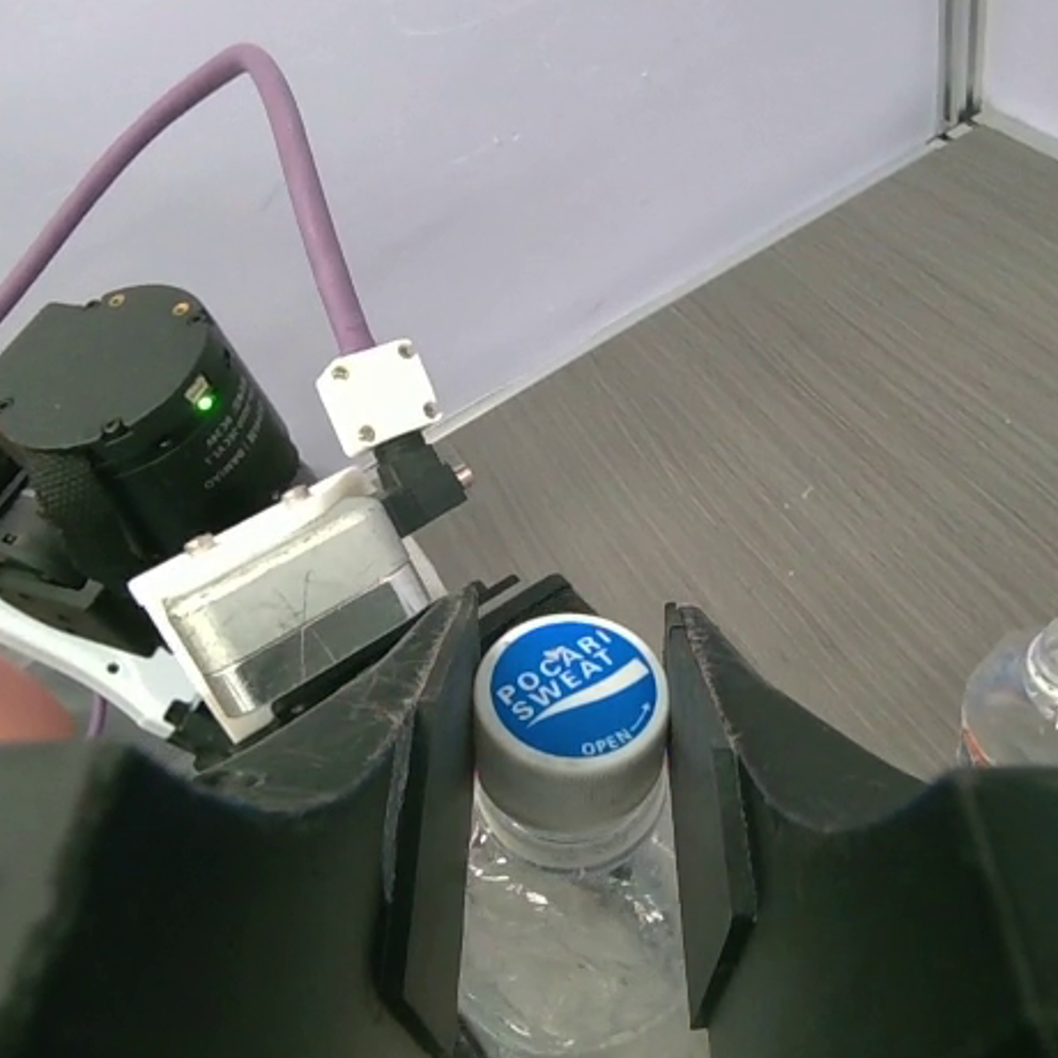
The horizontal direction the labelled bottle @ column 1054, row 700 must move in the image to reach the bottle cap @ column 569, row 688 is left.
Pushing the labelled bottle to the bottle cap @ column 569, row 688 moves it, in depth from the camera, closer
